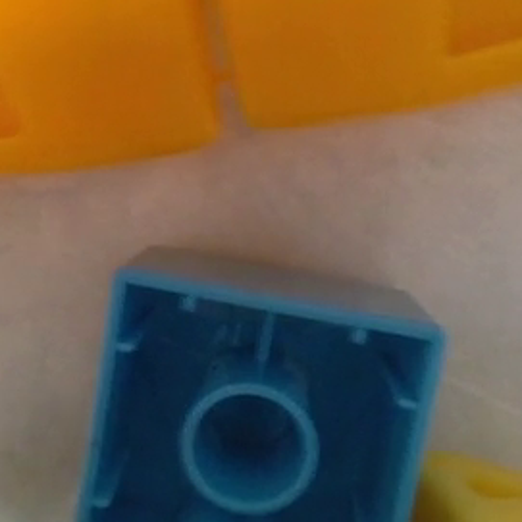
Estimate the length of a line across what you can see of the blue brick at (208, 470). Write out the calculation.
True size ≈ 3.2 cm
Endpoints: (88, 451), (411, 502)
Size in the image = √((411 − 88)² + (502 − 451)²) = 327 px
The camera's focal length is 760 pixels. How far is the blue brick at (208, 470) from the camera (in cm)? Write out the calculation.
Distance = focal length × true size ÷ size in the image = 760 × 3.2 ÷ 327 = 7.4 cm
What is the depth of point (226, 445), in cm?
8.1
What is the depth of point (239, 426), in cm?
8.3
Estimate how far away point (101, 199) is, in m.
0.097
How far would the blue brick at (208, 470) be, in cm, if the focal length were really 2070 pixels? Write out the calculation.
Distance = focal length × true size ÷ size in the image = 2070 × 3.2 ÷ 327 = 20.3 cm
